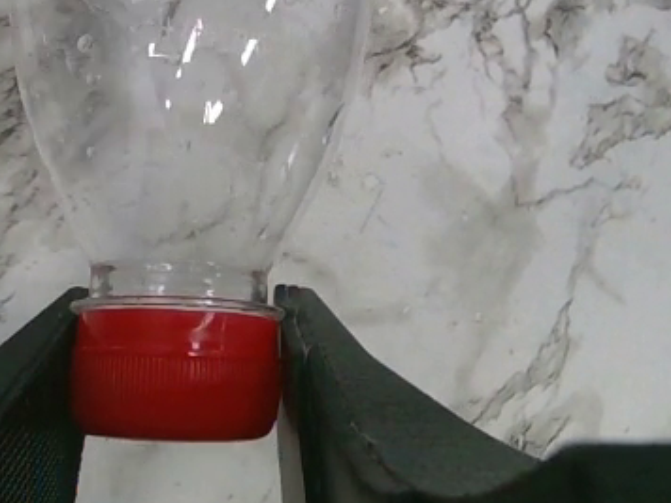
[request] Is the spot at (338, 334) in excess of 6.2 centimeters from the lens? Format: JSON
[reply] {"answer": true}
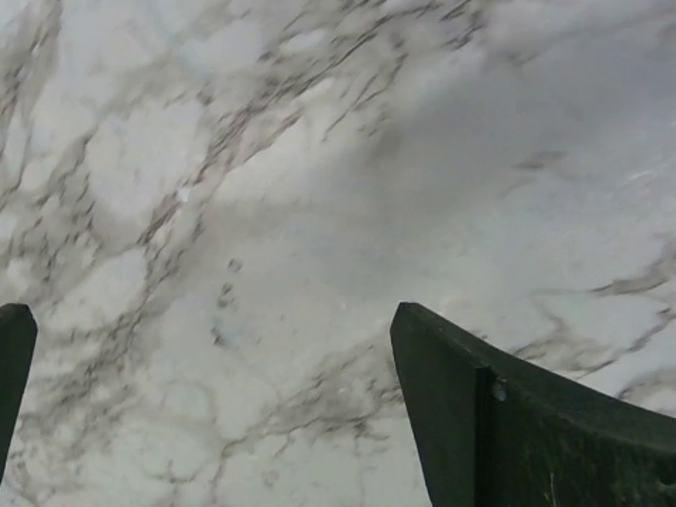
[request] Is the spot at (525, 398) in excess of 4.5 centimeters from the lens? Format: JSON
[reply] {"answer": true}
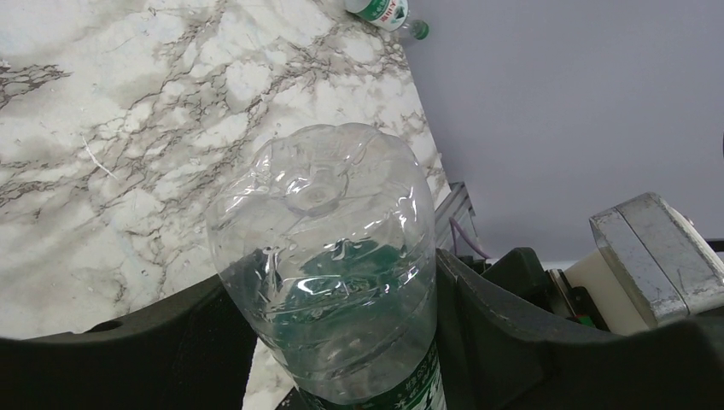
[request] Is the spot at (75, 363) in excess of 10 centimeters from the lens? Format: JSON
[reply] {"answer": false}
